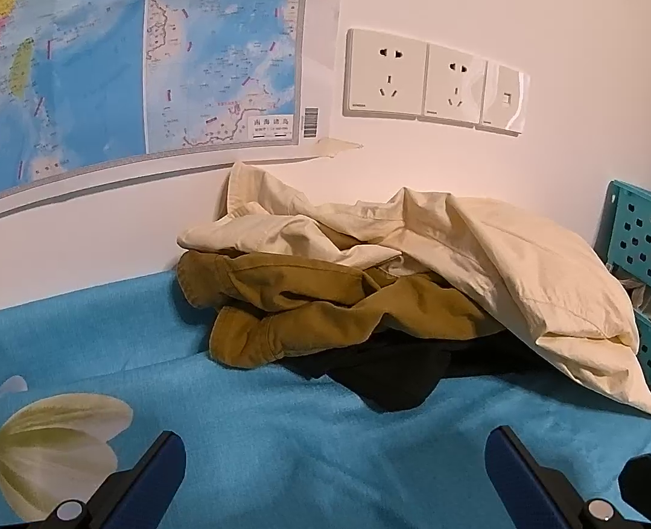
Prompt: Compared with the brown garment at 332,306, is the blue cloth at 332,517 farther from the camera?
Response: no

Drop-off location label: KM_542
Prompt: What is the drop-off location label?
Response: KM_542

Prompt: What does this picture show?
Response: A pile of crumpled clothes lies on a blue fabric surface against a white wall, with gripper fingers at the bottom of the view.

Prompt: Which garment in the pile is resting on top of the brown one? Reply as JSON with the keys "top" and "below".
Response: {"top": "cream garment", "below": "brown garment"}

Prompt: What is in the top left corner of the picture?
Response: It is a printed map on the wall.

